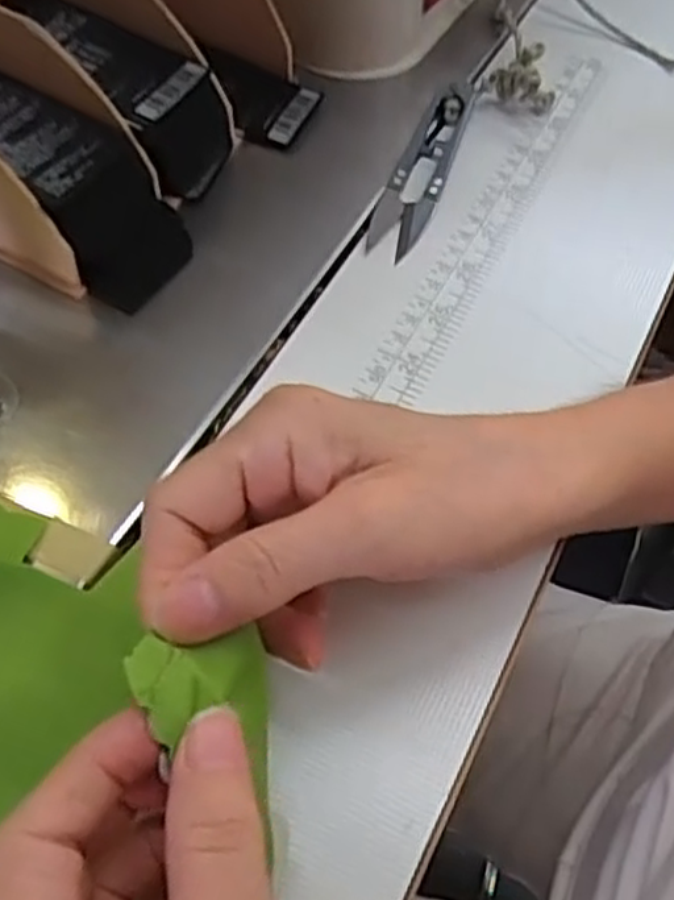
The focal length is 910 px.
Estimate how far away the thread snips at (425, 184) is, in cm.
38.3
